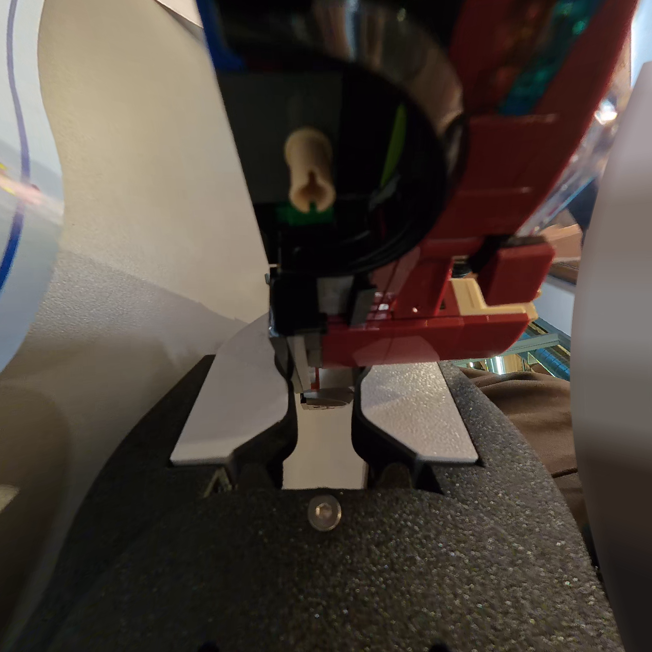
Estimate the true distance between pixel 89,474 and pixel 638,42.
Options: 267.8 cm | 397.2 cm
267.8 cm
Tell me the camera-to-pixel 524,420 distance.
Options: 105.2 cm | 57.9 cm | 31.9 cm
31.9 cm
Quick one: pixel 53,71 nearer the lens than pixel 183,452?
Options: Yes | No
No
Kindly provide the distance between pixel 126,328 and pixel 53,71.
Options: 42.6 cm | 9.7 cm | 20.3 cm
9.7 cm
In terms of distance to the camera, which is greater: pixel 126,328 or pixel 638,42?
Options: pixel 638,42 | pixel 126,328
pixel 638,42
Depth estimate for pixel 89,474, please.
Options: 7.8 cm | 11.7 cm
7.8 cm
